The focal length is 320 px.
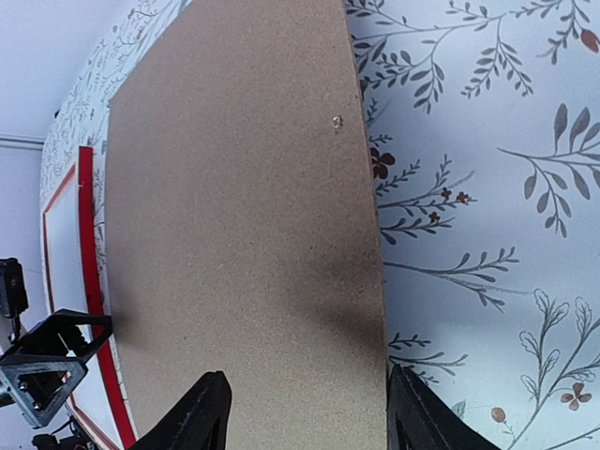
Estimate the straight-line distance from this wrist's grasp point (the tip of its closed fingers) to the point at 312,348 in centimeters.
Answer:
3.5

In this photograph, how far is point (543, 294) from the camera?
9.0cm

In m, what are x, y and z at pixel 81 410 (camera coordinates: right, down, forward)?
(-0.457, 0.386, 0.472)

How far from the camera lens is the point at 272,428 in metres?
0.14

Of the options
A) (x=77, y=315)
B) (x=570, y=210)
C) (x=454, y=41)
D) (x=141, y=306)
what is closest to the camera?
(x=570, y=210)

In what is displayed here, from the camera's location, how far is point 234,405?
161 mm

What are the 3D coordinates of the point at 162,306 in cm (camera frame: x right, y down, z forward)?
(-9.9, 5.9, 20.8)

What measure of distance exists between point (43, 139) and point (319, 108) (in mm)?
923

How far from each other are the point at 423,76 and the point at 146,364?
283 mm

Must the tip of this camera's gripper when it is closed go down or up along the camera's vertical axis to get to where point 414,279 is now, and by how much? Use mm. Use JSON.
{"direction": "up", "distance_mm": 30}

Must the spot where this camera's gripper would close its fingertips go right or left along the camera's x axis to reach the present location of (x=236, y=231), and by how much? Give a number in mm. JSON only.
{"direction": "left", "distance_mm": 34}

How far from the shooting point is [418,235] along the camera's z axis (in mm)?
119

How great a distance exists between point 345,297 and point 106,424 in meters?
0.50

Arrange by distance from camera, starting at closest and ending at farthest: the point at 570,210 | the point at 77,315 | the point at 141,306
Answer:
the point at 570,210 → the point at 141,306 → the point at 77,315

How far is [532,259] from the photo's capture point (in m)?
0.09

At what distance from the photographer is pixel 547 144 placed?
0.09 metres

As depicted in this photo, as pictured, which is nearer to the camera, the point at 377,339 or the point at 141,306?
the point at 377,339

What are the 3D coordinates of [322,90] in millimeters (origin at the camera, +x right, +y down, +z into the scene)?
(9, -56, 127)

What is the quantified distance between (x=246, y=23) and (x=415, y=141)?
121 millimetres

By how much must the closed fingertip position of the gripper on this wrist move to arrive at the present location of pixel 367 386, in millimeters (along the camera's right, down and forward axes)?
(24, 11, 18)

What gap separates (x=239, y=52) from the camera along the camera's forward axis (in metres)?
0.16

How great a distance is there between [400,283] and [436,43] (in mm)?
102

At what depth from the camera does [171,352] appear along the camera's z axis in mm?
204

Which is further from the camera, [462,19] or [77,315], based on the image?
[77,315]

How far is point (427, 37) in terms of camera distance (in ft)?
0.37

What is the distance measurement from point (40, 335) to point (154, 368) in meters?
0.15

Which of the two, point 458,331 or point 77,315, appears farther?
point 77,315
